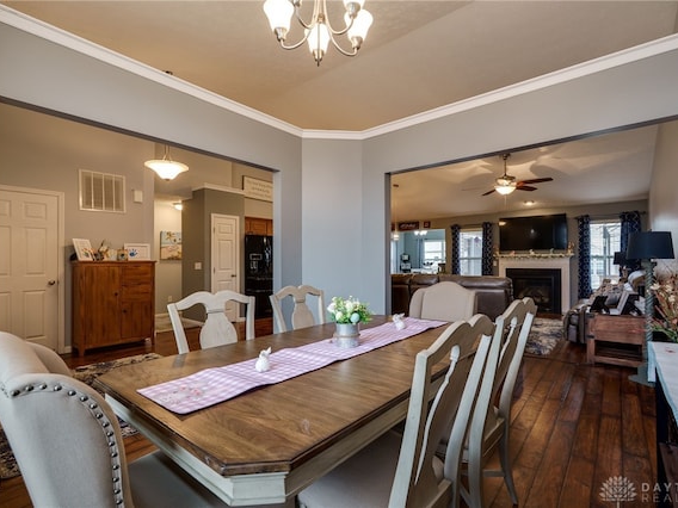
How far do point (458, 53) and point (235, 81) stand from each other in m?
2.31

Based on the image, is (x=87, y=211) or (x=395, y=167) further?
(x=87, y=211)

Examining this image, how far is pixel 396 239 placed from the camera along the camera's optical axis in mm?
12305

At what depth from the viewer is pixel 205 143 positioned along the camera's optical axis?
285 cm

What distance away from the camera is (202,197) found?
6.33m

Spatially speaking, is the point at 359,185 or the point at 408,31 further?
the point at 359,185

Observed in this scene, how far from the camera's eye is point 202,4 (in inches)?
100

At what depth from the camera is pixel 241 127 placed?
3130 mm

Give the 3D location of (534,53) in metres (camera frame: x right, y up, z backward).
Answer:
(1.85, 1.90, -3.16)

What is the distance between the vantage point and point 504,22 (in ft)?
8.99

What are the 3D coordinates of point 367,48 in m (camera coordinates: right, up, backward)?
(0.26, 1.89, -3.13)

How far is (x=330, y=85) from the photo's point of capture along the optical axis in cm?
382

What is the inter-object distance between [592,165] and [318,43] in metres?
5.72

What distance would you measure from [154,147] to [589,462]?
6.26 metres

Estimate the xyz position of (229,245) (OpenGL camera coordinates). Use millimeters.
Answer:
(-2088, 175, -6659)

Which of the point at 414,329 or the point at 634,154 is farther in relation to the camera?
the point at 634,154

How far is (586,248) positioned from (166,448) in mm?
9406

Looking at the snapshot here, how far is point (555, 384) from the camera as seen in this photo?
3.15 meters

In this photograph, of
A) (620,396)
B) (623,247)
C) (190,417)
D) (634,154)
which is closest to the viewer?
(190,417)

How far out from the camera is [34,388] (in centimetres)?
67

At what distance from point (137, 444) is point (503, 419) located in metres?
2.26

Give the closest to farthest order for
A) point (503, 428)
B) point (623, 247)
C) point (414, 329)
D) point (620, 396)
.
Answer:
point (503, 428)
point (414, 329)
point (620, 396)
point (623, 247)

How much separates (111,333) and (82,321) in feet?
1.17
